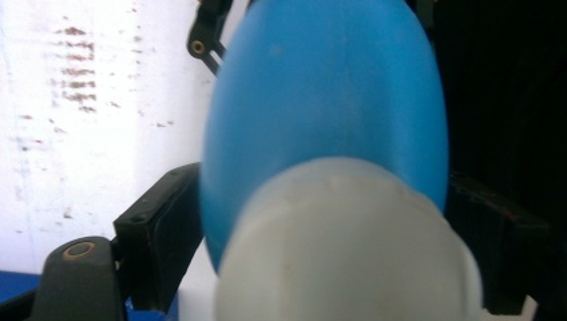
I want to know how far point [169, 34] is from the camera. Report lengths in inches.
That's 11 inches.
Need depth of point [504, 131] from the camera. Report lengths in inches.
Maybe 14 inches.
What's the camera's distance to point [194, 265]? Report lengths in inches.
It's roughly 13 inches from the lens.
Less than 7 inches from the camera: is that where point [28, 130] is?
No.
